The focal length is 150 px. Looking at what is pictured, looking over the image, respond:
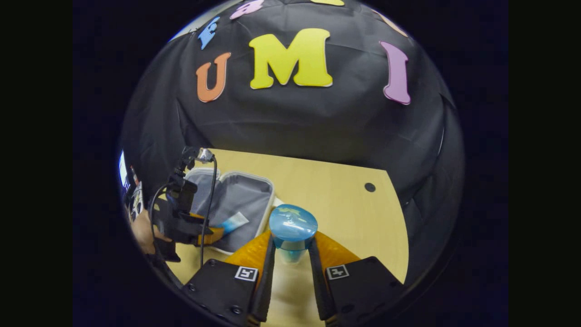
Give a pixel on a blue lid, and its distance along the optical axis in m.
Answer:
(292,225), 0.113 m

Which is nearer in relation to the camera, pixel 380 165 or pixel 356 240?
pixel 356 240

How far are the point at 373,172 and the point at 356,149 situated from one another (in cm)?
14.8

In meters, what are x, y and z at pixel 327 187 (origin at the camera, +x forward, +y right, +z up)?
(0.532, 0.146, -0.043)

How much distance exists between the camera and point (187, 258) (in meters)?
0.29

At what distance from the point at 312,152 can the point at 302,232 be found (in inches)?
24.87

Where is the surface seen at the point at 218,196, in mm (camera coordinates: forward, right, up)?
(452, -230, -71)

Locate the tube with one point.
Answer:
(233, 222)

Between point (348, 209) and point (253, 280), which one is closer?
point (253, 280)

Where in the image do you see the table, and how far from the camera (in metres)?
(336, 190), 0.514 metres

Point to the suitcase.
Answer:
(268, 200)

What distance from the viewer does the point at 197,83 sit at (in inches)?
19.92

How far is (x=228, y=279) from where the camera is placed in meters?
0.06

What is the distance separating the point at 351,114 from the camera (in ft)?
1.73

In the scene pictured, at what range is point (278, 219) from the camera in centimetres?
11.8

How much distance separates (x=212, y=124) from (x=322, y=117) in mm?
564

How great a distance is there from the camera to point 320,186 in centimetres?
53.9

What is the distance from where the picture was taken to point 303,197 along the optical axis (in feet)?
1.64

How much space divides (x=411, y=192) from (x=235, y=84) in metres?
1.21

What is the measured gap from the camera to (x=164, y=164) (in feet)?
2.16

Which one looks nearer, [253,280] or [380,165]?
[253,280]
